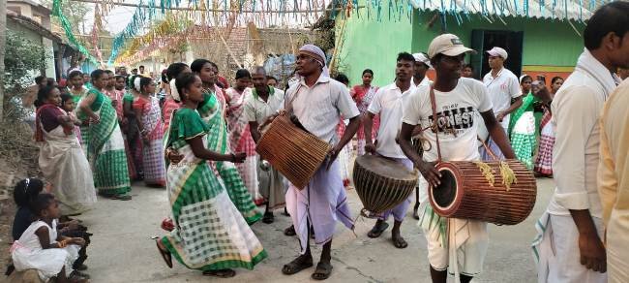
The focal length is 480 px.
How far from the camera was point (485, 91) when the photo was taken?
2.98 meters

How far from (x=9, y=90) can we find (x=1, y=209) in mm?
4524

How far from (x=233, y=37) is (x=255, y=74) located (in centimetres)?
1307

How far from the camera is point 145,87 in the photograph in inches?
275

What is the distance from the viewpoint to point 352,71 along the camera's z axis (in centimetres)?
1277

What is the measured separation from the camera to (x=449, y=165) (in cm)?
258

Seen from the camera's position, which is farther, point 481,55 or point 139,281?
point 481,55

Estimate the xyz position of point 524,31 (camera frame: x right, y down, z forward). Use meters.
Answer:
(4.39, -2.29, 9.95)

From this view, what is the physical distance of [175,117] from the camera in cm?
348

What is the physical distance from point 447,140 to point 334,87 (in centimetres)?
120

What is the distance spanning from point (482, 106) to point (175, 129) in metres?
2.14

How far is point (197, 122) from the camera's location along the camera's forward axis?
3.45 meters

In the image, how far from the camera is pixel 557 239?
2.16 metres

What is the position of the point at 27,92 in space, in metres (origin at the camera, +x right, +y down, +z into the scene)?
(-5.50, -0.94, 9.14)

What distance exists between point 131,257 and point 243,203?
109 centimetres

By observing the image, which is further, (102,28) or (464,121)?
(102,28)

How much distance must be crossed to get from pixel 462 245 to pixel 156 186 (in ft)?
17.7

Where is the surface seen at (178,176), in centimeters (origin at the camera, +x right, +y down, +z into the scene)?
(-101, 26, 353)

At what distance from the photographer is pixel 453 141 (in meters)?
2.89

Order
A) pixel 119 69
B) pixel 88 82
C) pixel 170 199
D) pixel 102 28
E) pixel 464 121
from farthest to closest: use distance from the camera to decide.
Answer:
pixel 119 69
pixel 88 82
pixel 102 28
pixel 170 199
pixel 464 121

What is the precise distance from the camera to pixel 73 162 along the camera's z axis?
5.16m

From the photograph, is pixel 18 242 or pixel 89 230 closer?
pixel 18 242

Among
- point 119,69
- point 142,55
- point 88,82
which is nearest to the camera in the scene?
point 88,82
